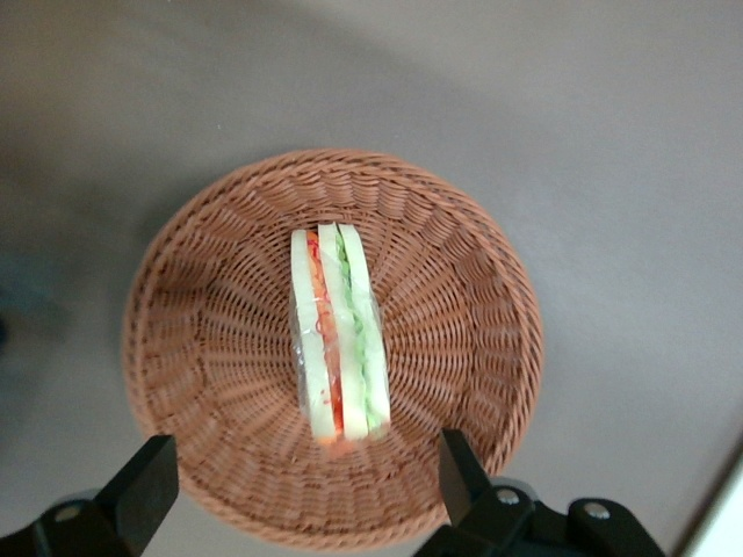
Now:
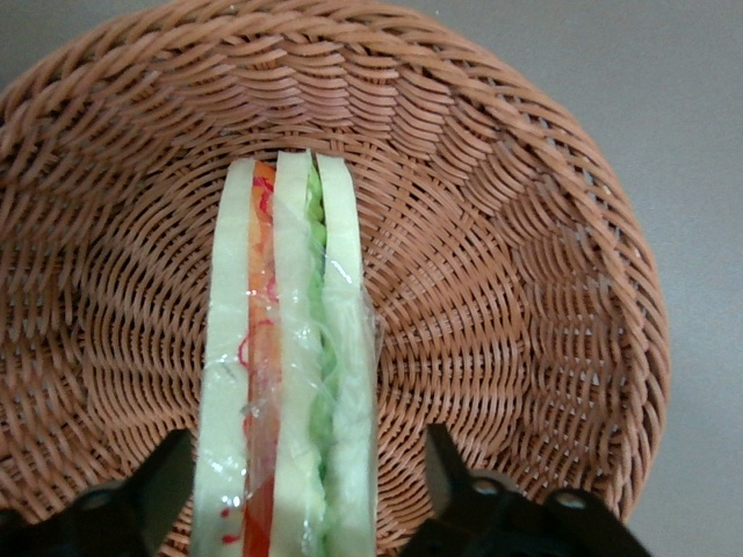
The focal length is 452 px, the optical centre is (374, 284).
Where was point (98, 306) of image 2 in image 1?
[213, 322]
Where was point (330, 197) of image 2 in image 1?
[349, 247]
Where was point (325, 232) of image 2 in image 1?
[349, 265]
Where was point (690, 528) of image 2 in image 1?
[592, 432]
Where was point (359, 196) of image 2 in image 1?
[363, 243]
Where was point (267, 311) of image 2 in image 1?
[326, 307]
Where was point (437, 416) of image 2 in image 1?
[421, 369]
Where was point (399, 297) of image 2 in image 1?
[391, 299]
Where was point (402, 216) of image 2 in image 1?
[388, 252]
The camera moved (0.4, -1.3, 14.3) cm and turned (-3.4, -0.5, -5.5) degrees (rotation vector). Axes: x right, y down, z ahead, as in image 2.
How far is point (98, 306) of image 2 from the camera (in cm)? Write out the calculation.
In image 1: (213, 322)
Lens distortion: small
With the camera's turn undone = (213, 322) rotated by (3.4, 0.5, 5.5) degrees = (216, 280)
Disparity in x = 216 - 98 = 118 px
Pixels from centre = 216 - 374 = -158 px
Depth = (focal length · move right - pixels from centre · move ahead) / disparity = (452 · 0.4 - (-158) · 14.3) / 118 = (180.8 - (-2259.4)) / 118 = 2440.2 / 118 = 20.7 cm
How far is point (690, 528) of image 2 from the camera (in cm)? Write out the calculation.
In image 1: (592, 432)
Lens distortion: small
With the camera's turn undone = (592, 432) rotated by (3.4, 0.5, 5.5) degrees = (579, 423)
Disparity in x = 579 - 690 = -111 px
Pixels from centre = 579 - 374 = 205 px
Depth = (focal length · move right - pixels from centre · move ahead) / disparity = (452 · 0.4 - 205 · 14.3) / (-111) = (180.8 - 2931.5) / (-111) = -2750.7 / (-111) = 24.8 cm
